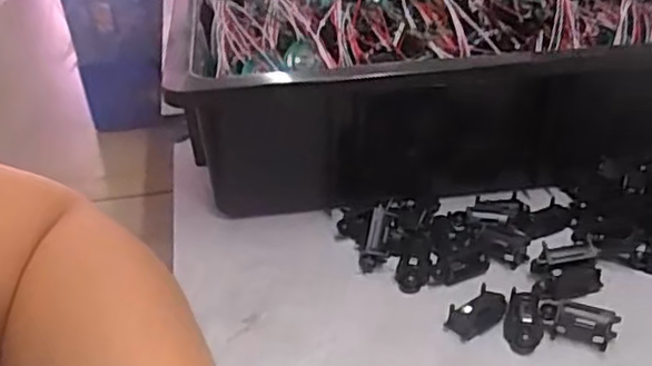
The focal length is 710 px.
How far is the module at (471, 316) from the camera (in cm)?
35.1
